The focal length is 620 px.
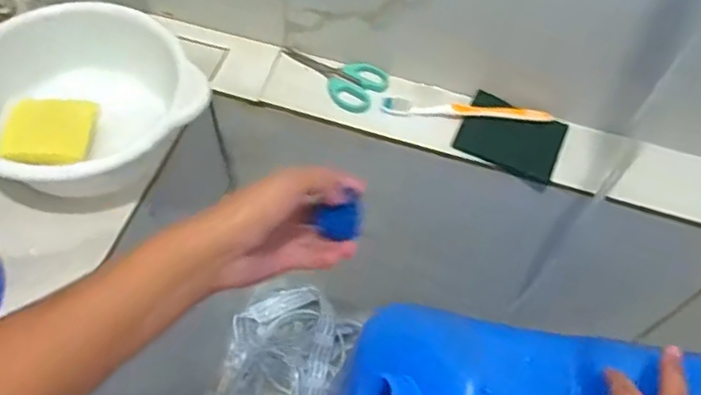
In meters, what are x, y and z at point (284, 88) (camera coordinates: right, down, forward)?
(-0.071, -0.117, 0.661)

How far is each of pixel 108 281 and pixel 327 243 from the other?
159 millimetres

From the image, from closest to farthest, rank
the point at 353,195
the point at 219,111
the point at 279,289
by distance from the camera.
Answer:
the point at 353,195, the point at 219,111, the point at 279,289

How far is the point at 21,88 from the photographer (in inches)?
22.88

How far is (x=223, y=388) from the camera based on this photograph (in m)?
0.86

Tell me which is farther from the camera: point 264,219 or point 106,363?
point 264,219

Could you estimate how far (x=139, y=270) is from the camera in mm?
345

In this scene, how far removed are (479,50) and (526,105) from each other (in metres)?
0.09

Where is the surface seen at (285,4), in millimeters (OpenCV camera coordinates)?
(-67, -200, 639)

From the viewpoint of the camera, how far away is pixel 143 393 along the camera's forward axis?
0.80 meters

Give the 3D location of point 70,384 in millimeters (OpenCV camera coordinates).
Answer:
(-145, 97, 322)

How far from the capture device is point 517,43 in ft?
2.01

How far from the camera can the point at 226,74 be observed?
65.6 cm

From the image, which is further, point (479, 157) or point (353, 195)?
point (479, 157)

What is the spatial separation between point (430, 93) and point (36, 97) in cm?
39.1

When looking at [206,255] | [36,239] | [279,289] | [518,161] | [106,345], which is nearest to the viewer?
[106,345]

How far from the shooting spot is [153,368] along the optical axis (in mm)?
813

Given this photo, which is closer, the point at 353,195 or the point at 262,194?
the point at 262,194

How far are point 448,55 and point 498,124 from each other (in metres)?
0.09

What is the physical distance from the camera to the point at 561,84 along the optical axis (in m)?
0.65

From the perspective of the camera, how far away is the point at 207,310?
2.839 feet

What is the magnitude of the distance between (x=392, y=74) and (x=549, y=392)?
368mm

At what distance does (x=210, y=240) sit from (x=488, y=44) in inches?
14.78
